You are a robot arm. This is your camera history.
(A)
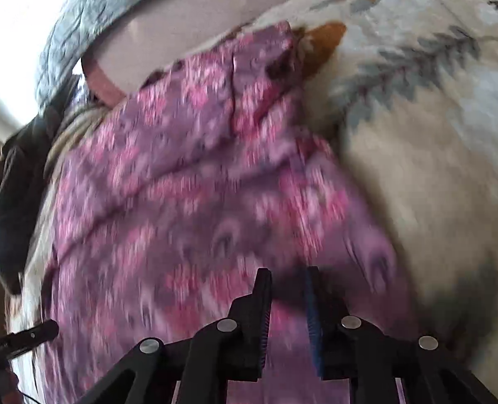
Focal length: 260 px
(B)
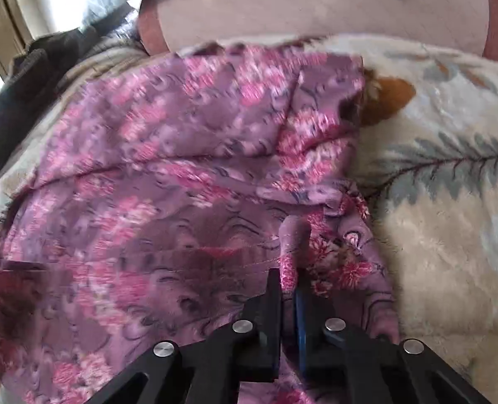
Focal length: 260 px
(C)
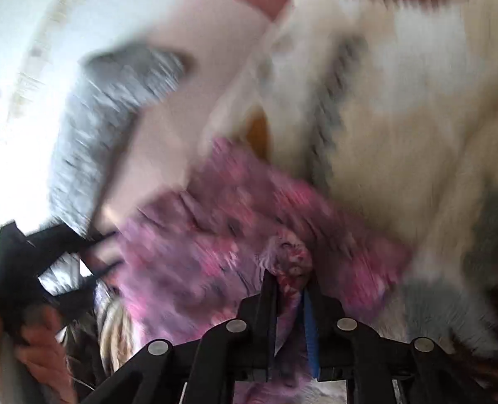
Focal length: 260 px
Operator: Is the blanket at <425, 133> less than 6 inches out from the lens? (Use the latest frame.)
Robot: yes
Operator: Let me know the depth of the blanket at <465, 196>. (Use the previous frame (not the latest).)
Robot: 4.9 inches
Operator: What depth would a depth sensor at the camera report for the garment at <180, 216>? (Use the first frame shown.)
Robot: 6.9 inches
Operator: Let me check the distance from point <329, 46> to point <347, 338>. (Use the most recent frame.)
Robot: 9.4 inches
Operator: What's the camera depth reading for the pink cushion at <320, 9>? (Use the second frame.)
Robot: 12.6 inches
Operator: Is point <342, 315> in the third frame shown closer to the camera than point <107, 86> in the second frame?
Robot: yes
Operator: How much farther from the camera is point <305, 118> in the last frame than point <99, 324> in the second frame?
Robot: 2.5 inches
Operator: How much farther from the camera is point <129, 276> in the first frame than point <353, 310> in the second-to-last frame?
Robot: 2.7 inches
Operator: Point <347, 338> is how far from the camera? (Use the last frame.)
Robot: 2.6 inches
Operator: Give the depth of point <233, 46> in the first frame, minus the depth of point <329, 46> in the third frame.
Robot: 1.6 inches
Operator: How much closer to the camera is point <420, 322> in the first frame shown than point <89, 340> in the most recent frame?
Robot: 18.4 inches
